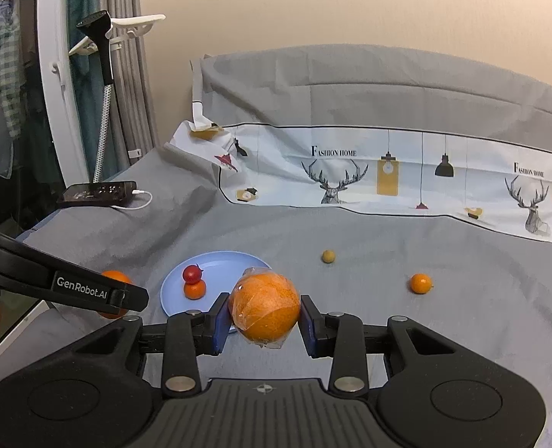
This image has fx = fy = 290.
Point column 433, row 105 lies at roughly 63.9cm from the camera.
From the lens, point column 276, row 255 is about 56.8cm away.
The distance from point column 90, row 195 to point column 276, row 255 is 38.0cm.
